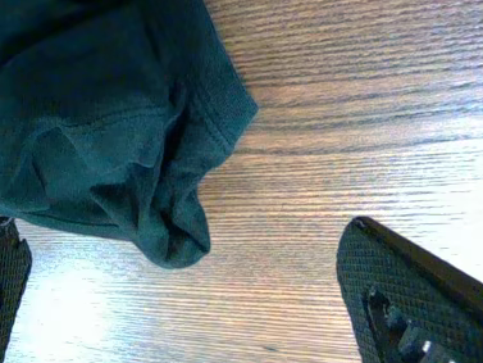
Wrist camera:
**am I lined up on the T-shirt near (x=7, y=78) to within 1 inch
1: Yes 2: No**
2

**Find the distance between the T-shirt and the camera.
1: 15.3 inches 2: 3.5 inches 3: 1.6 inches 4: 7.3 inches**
4

